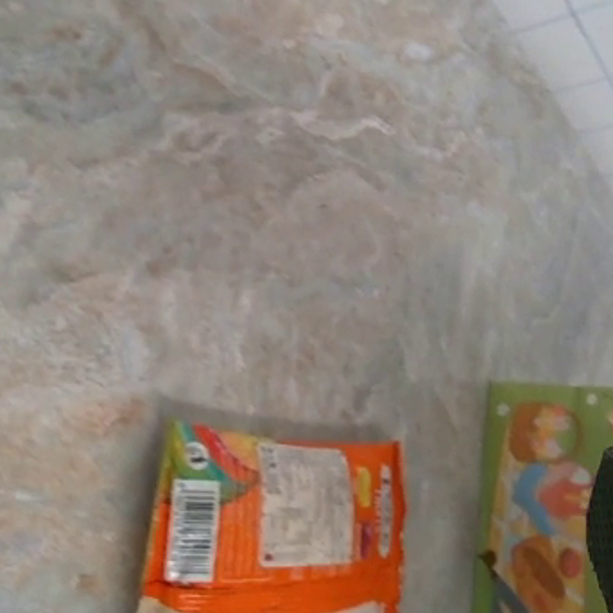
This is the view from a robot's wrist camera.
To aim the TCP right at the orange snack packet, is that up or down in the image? down
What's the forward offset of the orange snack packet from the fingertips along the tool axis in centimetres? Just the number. 12.2
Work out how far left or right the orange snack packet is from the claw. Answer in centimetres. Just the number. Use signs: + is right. 1.1
